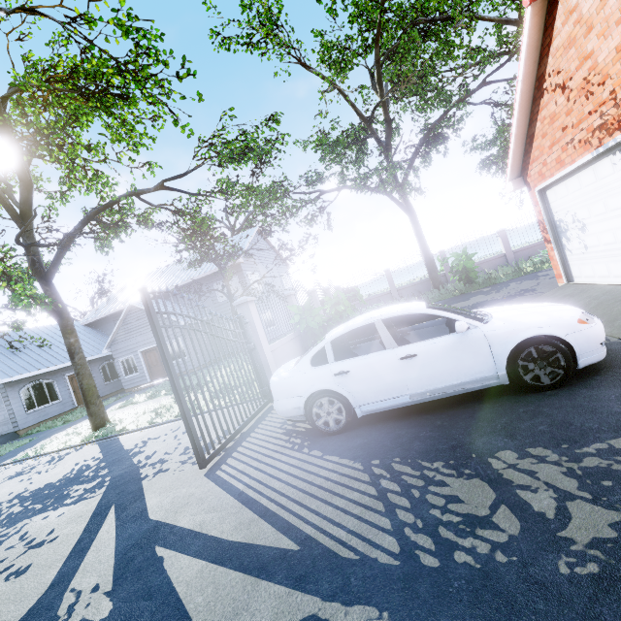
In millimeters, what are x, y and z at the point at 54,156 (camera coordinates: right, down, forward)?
(-7559, -4547, 9180)

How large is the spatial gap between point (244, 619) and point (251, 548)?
2.13 ft

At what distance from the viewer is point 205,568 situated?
2715 mm

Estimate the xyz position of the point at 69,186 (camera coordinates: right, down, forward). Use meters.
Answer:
(-7.38, -3.79, 9.50)

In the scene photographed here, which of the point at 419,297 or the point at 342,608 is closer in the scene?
the point at 342,608

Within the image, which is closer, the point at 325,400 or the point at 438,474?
the point at 438,474

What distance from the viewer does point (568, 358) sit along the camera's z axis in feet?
11.9

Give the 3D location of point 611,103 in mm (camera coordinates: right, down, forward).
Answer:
(4806, -3305, 4953)

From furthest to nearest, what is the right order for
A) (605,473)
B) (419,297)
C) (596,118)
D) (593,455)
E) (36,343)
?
(36,343)
(419,297)
(596,118)
(593,455)
(605,473)

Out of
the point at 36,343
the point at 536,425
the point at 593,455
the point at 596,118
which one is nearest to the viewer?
the point at 593,455

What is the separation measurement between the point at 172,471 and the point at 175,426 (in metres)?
3.40

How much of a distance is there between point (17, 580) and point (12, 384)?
1940 cm

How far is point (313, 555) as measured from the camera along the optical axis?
8.05 feet

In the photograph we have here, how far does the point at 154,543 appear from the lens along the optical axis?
332 centimetres

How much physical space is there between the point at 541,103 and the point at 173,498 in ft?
32.9

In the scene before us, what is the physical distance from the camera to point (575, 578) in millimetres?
1701

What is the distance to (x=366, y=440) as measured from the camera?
13.2ft

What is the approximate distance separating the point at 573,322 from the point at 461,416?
67.0 inches

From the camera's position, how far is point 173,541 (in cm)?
324

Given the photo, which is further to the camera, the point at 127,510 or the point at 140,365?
the point at 140,365

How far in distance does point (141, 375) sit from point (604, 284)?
2319cm

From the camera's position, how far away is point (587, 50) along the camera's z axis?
5.08 m

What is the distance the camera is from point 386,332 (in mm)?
4281
